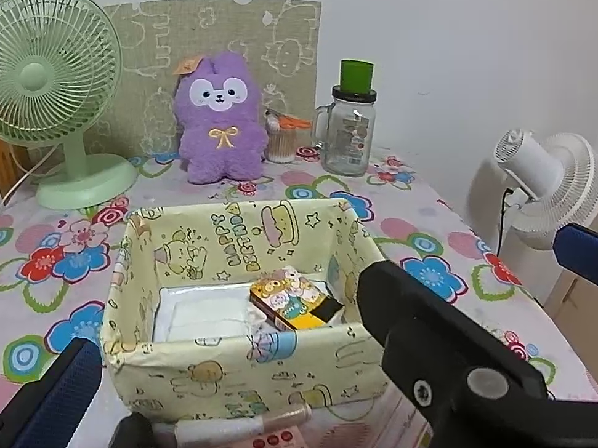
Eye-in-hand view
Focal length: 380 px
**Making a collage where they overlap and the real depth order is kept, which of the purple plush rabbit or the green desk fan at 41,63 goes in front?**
The green desk fan

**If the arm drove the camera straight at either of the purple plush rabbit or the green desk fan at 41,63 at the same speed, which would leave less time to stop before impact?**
The green desk fan

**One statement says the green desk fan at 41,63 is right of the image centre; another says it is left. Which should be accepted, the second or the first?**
The second

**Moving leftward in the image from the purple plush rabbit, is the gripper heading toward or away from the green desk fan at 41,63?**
Toward

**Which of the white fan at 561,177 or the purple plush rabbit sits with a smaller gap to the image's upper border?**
The purple plush rabbit

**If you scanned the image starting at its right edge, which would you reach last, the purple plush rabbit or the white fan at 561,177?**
The purple plush rabbit

